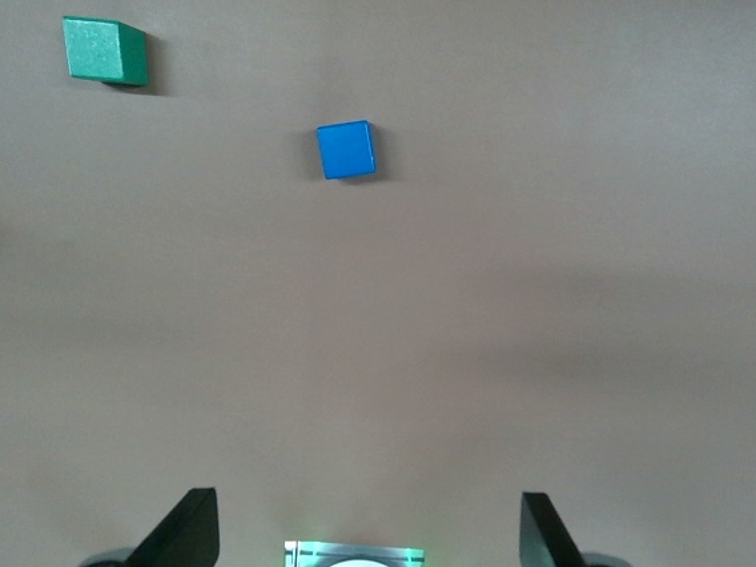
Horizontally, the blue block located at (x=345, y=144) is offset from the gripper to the left.
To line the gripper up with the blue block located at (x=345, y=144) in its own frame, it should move 4.8 cm to the left and 18.6 cm up.
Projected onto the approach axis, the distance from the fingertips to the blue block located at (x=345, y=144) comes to 35.7 cm.
